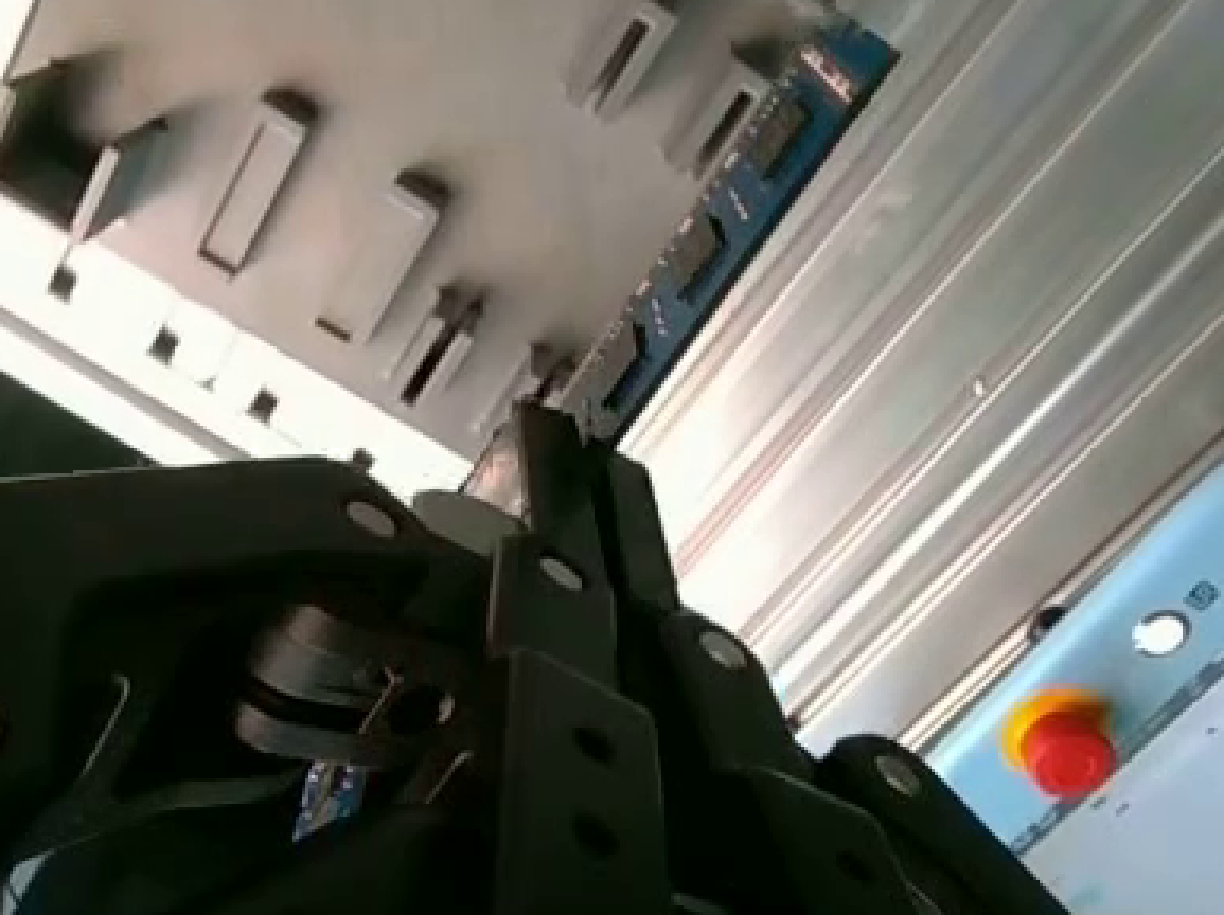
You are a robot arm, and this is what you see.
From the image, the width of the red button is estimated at 0.03m.
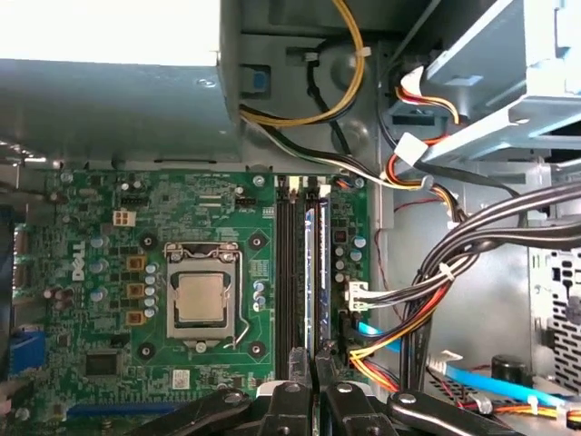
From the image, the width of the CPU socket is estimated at 0.05m.
